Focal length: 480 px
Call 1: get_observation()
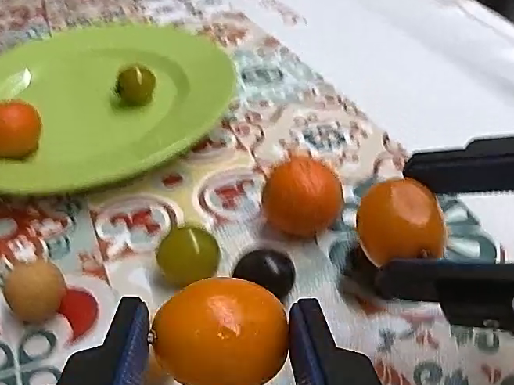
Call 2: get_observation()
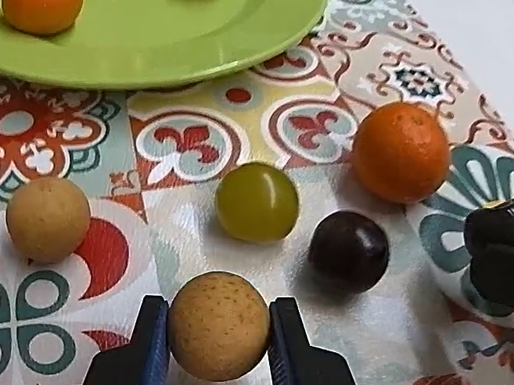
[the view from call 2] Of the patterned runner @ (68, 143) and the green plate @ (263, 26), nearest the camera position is the patterned runner.
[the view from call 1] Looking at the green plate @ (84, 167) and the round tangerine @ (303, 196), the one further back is the green plate.
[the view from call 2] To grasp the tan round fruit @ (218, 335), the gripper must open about 2.4 centimeters.
